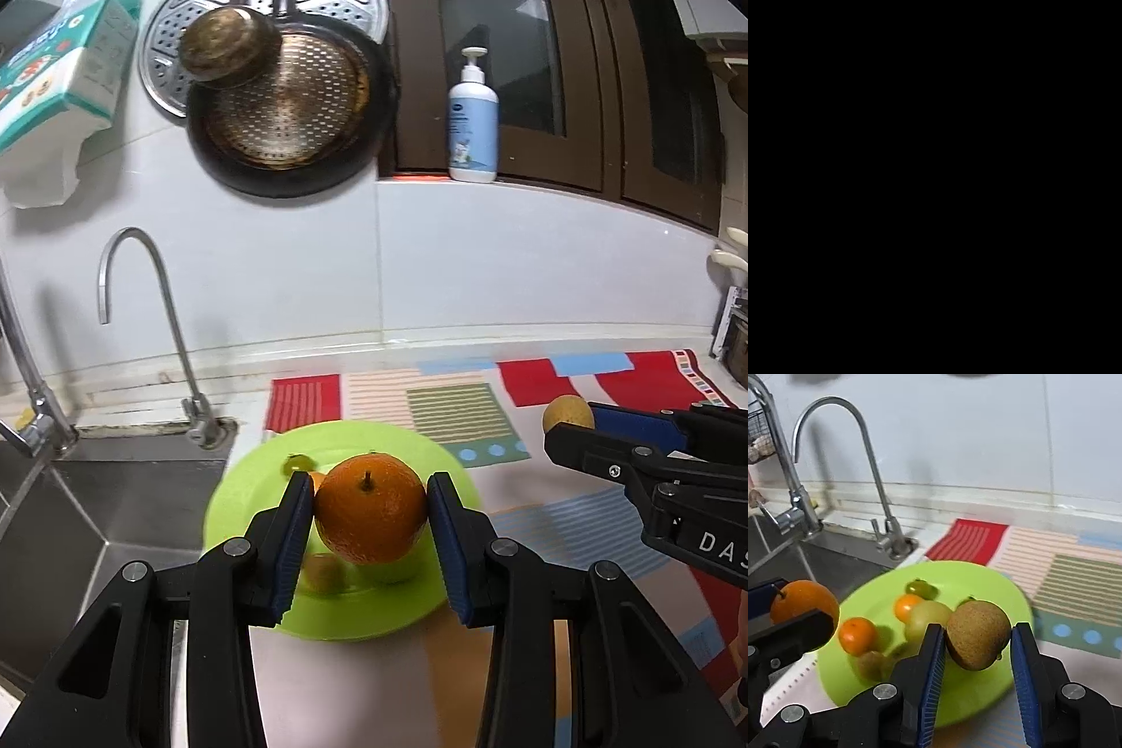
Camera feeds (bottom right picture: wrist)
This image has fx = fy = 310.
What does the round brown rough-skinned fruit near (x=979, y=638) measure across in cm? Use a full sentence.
The width of the round brown rough-skinned fruit near (x=979, y=638) is 2.7cm.
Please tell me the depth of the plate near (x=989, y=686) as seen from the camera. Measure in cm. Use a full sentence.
Looking through the camera, the plate near (x=989, y=686) is about 23.5cm away.
